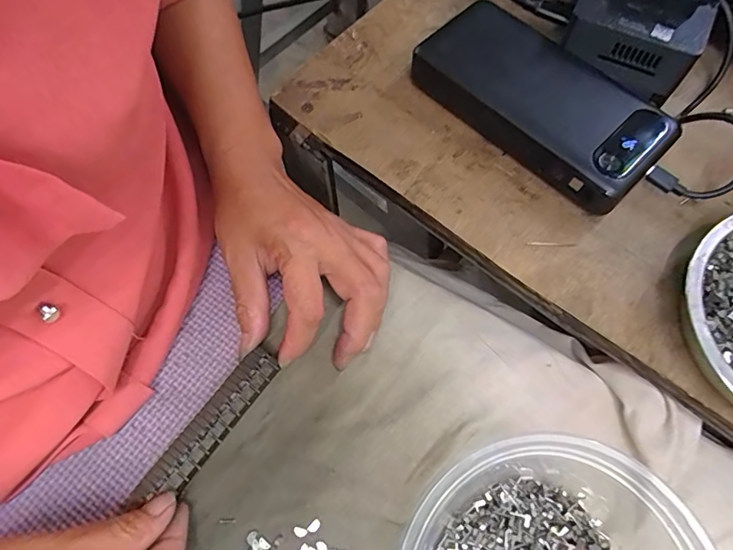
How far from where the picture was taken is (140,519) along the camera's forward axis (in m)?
0.223

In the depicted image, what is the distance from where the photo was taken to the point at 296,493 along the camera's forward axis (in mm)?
250

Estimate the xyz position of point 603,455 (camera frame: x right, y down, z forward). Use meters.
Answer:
(0.106, 0.081, 0.213)

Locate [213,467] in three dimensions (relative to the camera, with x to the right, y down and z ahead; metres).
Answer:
(-0.081, 0.103, 0.256)

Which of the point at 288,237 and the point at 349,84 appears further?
the point at 349,84

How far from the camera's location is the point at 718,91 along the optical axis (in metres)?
0.323

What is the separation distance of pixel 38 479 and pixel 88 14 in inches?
9.19

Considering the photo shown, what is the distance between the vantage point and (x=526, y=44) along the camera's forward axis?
0.311 metres

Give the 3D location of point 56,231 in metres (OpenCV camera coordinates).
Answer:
(-0.111, -0.015, 0.176)

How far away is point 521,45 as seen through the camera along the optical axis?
12.22 inches

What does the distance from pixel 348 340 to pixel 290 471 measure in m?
0.075

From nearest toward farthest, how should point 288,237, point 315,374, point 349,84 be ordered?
point 288,237, point 315,374, point 349,84

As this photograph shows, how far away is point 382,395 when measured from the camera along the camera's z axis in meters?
0.272

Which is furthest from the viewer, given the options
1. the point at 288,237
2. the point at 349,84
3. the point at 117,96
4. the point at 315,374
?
the point at 349,84

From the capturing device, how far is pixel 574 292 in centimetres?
26.7

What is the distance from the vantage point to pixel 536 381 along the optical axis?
279mm

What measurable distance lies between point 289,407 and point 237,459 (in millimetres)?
38

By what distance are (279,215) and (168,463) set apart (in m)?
0.142

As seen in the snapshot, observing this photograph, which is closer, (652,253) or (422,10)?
(652,253)

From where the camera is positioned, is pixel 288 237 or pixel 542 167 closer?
pixel 288 237

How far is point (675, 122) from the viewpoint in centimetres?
28.1

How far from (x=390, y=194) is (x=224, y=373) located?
14.6cm

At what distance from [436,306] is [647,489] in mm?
143
